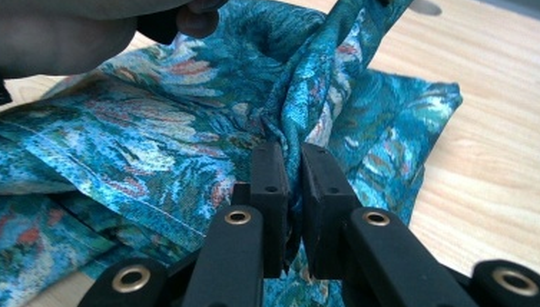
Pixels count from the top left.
which is deeper point (149, 9) or point (459, 73) Probably point (459, 73).
From this vantage point, how far off is point (123, 235)? That's 0.126 meters.
How far into the scene is point (60, 7), counting from the camera? The depth is 0.081 meters.
Find the depth of point (451, 23). Approximately 0.362 meters.
When you look at this picture and think about how far things are from the camera, which would you say is nearer, point (175, 165) or point (188, 93)? Point (175, 165) is in front.
